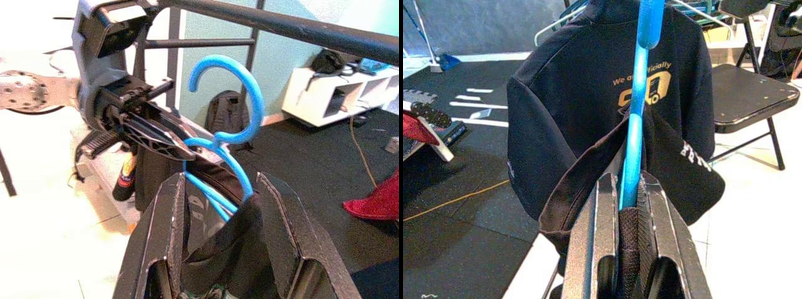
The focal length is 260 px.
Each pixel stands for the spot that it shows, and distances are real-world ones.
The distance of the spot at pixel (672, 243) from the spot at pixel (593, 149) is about 3 inches.
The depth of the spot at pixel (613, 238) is 3 inches.
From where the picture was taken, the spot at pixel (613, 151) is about 6 inches away.
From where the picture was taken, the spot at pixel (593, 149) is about 5 inches away.
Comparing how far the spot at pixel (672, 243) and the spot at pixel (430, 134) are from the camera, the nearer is the spot at pixel (672, 243).
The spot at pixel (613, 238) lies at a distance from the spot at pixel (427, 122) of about 52 inches.
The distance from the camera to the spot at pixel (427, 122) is 44 inches.
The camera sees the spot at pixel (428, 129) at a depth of 46 inches.
